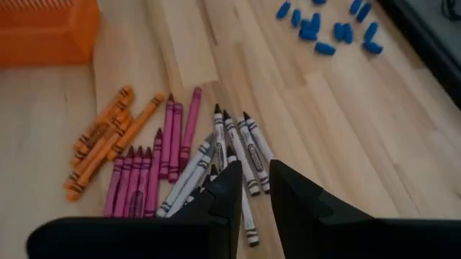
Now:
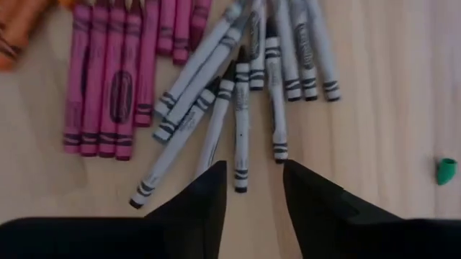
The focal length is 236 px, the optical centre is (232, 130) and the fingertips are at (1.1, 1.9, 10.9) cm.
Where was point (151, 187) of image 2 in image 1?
out of view
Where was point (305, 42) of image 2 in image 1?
[254, 155]
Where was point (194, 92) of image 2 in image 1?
[182, 199]
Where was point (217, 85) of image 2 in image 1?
[198, 192]
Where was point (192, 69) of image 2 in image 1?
[181, 183]
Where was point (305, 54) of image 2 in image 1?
[256, 162]
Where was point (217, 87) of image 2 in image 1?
[197, 193]
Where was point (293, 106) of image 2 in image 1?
[257, 199]
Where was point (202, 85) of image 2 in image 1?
[187, 193]
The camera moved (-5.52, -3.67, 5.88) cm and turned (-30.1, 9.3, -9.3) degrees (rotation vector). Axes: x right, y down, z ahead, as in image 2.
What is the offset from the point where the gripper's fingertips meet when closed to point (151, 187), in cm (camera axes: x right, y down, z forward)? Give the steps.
In image 1: out of view, so can't triangulate
Depth ≈ 14.3 cm
Right of the camera = (x − centre x) × depth ÷ focal length = (151 − 232) × 14.3 ÷ 236 = -4.9 cm
Down from the camera = (y − centre y) × depth ÷ focal length = (187 − 130) × 14.3 ÷ 236 = 3.5 cm
From the fingertips = (right, down, depth) − fingertips = (-4.9, 3.5, 14.3) − (1.1, 1.9, 10.9) = (-6.0, 1.6, 3.4) cm
If I closed now, would that point be between the fingertips? no
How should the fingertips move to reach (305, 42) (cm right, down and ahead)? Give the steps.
In image 1: (254, 155)
Lens distortion: small
With the camera's turn undone = (254, 155) rotated by (30.1, -9.3, 9.3) degrees = (221, 25)
Parallax in x = 221 − 305 = -84 px
Pixels from centre = 221 − 232 = -11 px
Depth = (focal length × move right − pixels from centre × move ahead) ÷ parallax = (236 × (-5.52) − (-11) × 5.88) ÷ (-84) = (-1302.72 − (-64.68)) ÷ (-84) = -1238.04 ÷ (-84) = 14.7 cm
Right of the camera = (x − centre x) × depth ÷ focal length = (305 − 232) × 14.7 ÷ 236 = 4.5 cm
Down from the camera = (y − centre y) × depth ÷ focal length = (42 − 130) × 14.7 ÷ 236 = -5.5 cm
From the fingertips = (right, down, depth) − fingertips = (4.5, -5.5, 14.7) − (1.1, 1.9, 10.9) = (3.4, -7.4, 3.8) cm
If I closed now, would that point be between the fingertips? no
